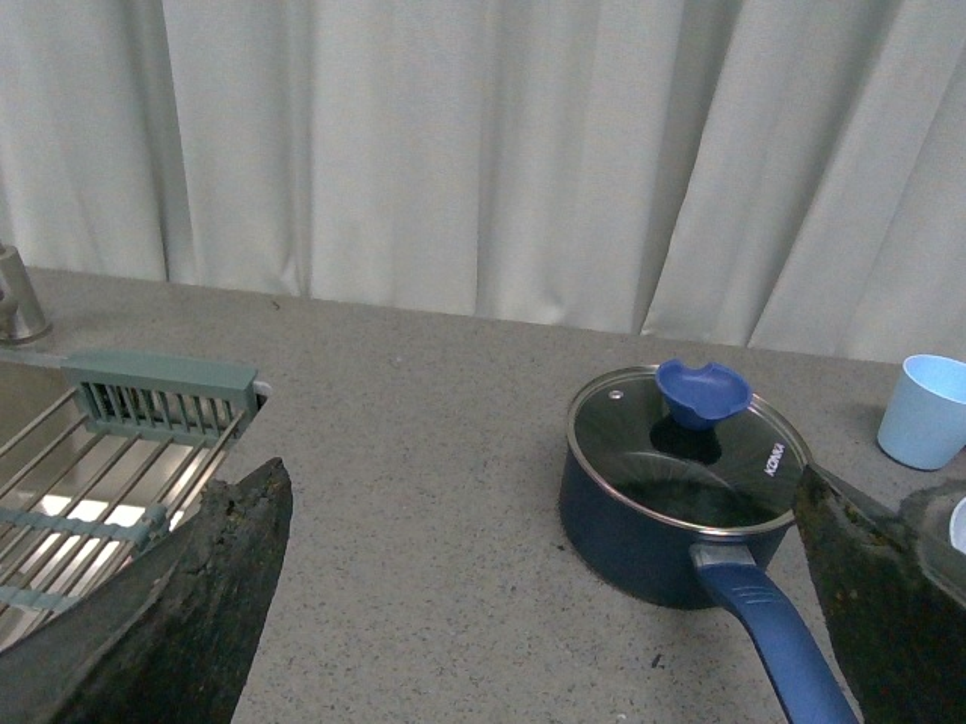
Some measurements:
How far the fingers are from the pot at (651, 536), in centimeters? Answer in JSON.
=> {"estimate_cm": 29.0}
